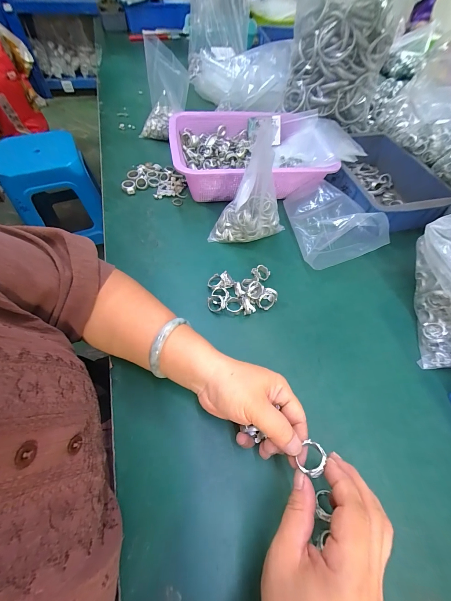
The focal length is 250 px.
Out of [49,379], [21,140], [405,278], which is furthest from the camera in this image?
[21,140]

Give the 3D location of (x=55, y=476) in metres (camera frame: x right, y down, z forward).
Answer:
(-0.122, 0.127, 0.179)

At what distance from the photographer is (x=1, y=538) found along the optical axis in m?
0.14

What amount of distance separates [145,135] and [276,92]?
33.8 cm

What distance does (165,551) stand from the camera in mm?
223

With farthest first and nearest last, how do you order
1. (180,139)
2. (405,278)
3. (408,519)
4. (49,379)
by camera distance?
(180,139)
(405,278)
(408,519)
(49,379)

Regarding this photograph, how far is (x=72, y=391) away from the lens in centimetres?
20.9

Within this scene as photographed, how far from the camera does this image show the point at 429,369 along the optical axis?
13.09 inches

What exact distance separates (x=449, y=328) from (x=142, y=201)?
0.53 m

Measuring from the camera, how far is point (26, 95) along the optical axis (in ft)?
4.60

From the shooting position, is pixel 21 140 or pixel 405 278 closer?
pixel 405 278

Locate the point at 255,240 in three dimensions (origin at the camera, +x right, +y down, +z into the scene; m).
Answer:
(0.053, -0.105, 0.437)

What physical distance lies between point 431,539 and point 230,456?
0.661 ft

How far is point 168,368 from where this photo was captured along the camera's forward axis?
25.9 cm

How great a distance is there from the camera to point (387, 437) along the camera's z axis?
284 millimetres

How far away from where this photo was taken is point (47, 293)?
9.24 inches

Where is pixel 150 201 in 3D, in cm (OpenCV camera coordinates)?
(-14.3, -19.1, 47.8)

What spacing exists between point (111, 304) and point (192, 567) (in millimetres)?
252

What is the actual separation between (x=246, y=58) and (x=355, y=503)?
3.311 ft

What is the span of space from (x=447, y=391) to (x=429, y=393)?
2.5cm

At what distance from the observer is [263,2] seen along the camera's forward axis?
40.43 inches

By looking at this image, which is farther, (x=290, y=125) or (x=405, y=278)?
(x=290, y=125)
